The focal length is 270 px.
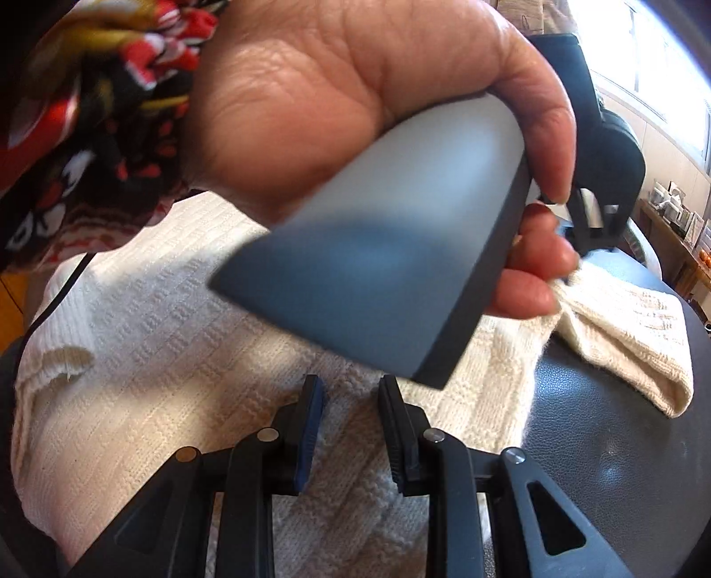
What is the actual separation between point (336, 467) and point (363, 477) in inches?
0.45

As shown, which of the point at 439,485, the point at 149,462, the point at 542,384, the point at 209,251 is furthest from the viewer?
the point at 209,251

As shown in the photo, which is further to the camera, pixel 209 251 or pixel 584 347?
pixel 209 251

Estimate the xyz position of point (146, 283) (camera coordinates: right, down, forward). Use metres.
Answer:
(-0.152, -0.020, 0.162)

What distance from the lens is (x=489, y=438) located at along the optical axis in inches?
3.87

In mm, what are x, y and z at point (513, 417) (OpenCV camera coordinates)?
(76, 49, 104)

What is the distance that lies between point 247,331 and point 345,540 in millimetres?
112

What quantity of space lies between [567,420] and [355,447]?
0.365 feet

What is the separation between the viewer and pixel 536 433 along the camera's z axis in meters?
0.099

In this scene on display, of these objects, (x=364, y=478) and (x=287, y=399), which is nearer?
(x=364, y=478)

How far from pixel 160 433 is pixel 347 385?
0.093 meters

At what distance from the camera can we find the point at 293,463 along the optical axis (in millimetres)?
67

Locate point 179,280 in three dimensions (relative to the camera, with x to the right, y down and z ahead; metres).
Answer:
(-0.120, -0.021, 0.164)

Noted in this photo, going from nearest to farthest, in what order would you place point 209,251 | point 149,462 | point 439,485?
point 439,485 → point 149,462 → point 209,251

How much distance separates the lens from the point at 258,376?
0.399 feet

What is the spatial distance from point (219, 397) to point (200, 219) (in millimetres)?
191

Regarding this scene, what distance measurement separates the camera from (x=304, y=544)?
73mm

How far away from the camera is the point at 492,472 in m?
0.061

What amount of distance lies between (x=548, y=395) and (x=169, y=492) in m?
0.166

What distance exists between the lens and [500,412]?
0.349 ft

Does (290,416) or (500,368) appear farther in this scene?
(500,368)

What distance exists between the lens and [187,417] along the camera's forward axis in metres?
0.103

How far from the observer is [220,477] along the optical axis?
6.1 cm
